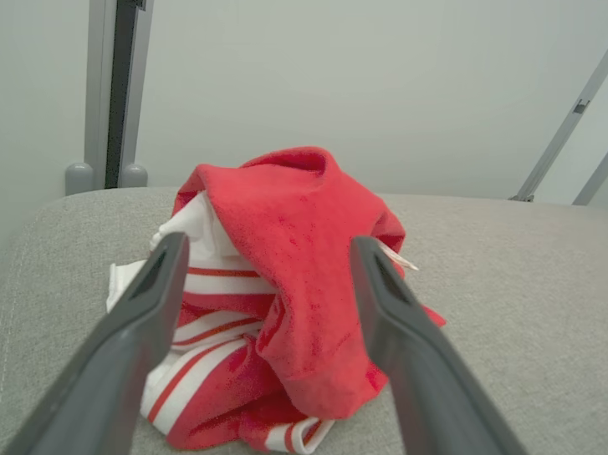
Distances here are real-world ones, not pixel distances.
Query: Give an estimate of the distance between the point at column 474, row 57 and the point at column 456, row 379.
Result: The segment joining the point at column 474, row 57 and the point at column 456, row 379 has a length of 863 mm.
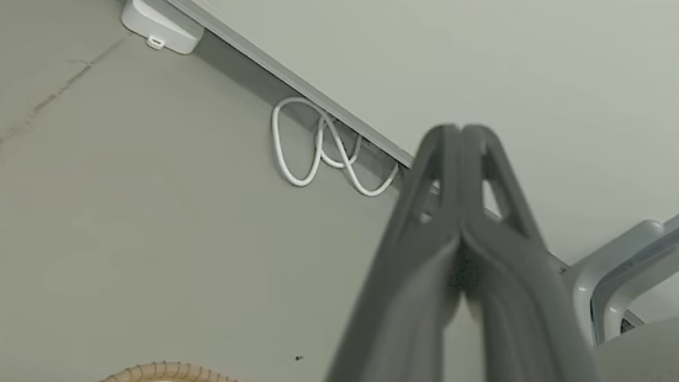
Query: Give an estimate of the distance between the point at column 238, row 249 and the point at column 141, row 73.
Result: The segment joining the point at column 238, row 249 and the point at column 141, row 73 has a length of 244 mm.
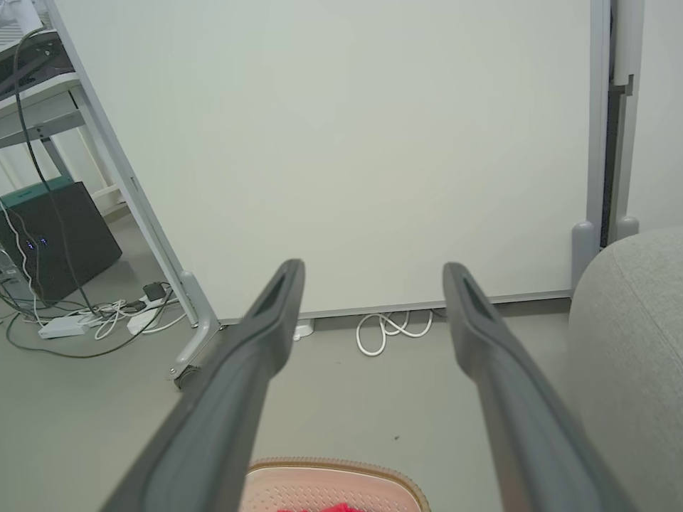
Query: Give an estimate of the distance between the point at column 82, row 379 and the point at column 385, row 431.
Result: The segment joining the point at column 82, row 379 and the point at column 385, row 431 has a length of 964 mm.
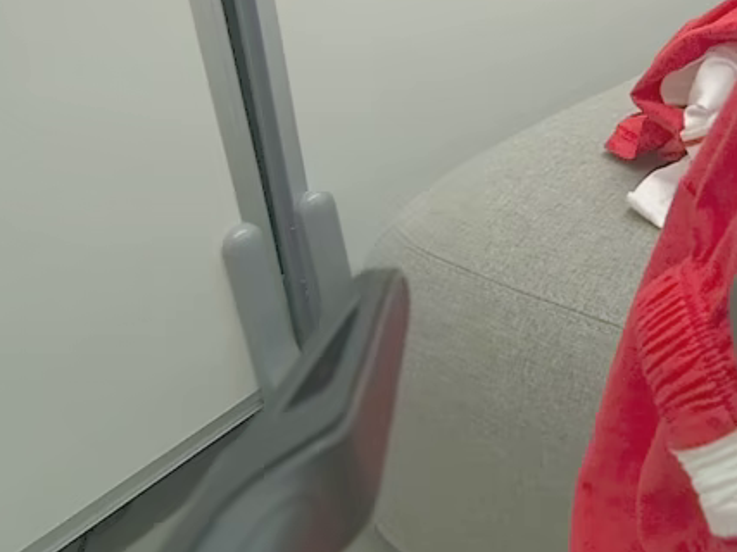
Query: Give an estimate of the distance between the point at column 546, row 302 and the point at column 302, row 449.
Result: The segment joining the point at column 546, row 302 and the point at column 302, row 449 has a length of 350 mm.
